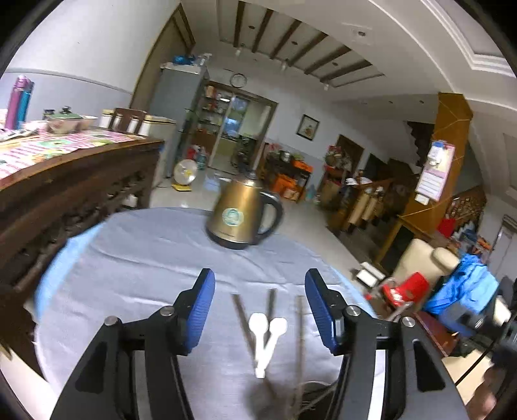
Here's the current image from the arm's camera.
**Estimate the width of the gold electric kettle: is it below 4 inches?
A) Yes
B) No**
B

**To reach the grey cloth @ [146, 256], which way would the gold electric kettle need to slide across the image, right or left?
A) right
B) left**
B

